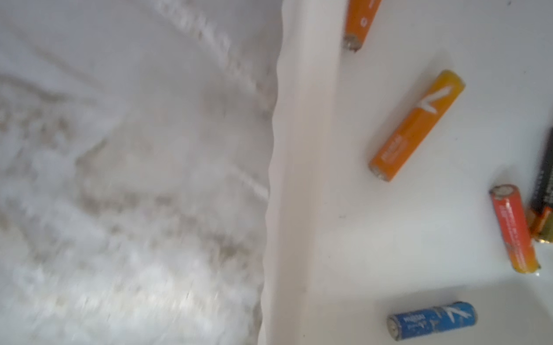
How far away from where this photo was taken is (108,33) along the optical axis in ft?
0.42

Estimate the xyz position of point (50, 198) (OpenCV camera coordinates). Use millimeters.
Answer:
(-107, 12, 139)

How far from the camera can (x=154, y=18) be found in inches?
5.12

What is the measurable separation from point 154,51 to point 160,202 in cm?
6.4

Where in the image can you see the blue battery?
[431,320]

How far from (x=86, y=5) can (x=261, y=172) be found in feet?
0.32

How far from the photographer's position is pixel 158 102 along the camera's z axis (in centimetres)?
13.7

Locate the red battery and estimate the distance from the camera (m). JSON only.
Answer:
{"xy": [514, 229], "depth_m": 0.138}

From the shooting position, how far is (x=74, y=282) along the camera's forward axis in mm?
149

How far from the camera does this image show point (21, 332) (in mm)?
151

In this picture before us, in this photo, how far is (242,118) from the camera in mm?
143

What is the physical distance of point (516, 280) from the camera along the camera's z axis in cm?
15.0

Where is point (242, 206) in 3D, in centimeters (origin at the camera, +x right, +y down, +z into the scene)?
(-1.7, 1.7, 15.2)

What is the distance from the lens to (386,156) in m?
0.12

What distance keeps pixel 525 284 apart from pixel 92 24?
0.771ft
